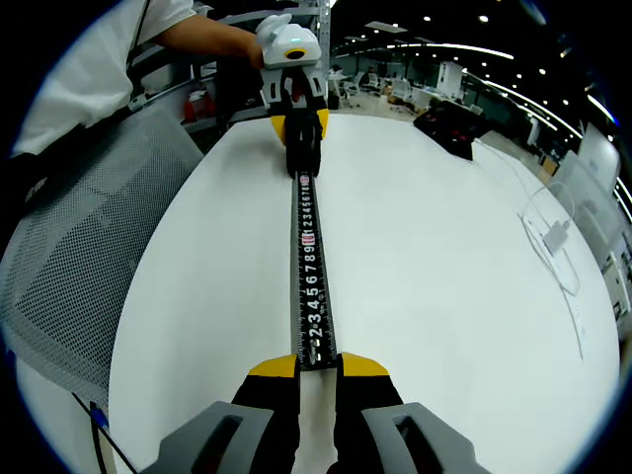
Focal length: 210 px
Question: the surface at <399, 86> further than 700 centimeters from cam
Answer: No

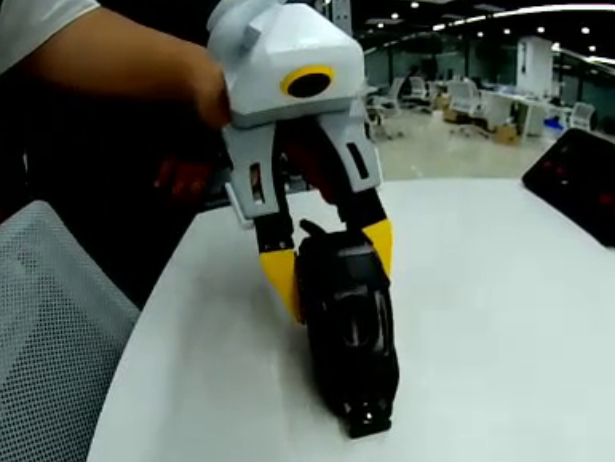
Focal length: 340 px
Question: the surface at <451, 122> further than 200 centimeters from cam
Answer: Yes

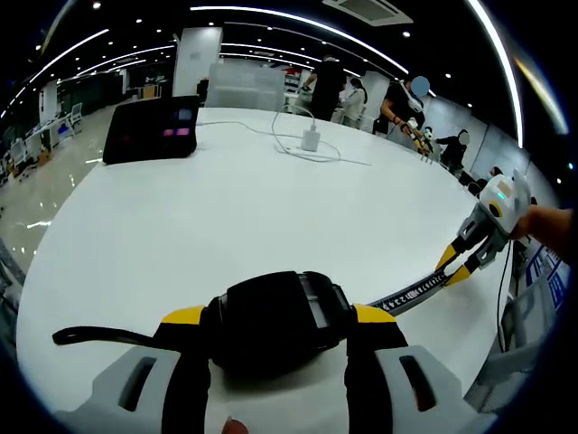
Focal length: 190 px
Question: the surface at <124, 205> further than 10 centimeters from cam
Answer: Yes

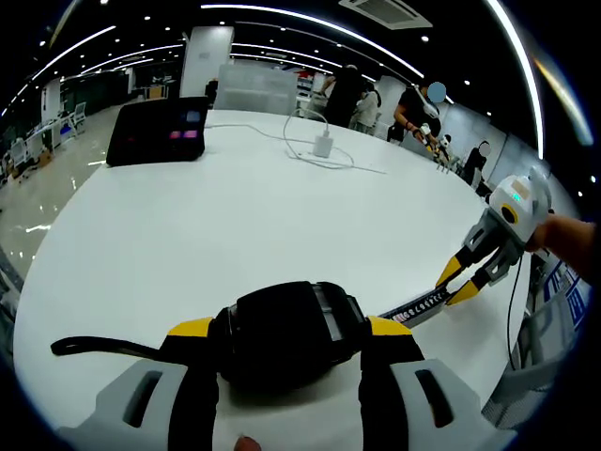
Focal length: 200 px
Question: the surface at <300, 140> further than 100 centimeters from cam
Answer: No

